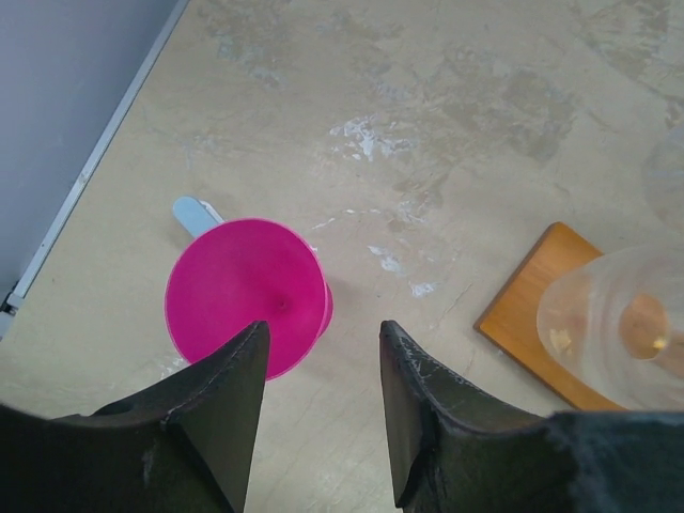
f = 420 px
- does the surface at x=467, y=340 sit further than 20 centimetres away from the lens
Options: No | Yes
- Yes
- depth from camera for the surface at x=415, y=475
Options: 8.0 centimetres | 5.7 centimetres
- 8.0 centimetres
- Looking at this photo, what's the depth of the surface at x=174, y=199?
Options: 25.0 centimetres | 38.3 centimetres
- 38.3 centimetres
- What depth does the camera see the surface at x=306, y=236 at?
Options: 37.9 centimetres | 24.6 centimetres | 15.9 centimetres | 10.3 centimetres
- 37.9 centimetres
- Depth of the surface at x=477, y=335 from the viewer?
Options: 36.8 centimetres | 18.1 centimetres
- 36.8 centimetres
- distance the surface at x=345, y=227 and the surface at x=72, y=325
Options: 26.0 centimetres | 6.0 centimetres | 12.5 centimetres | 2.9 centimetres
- 26.0 centimetres
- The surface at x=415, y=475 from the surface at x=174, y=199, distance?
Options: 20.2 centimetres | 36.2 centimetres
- 36.2 centimetres
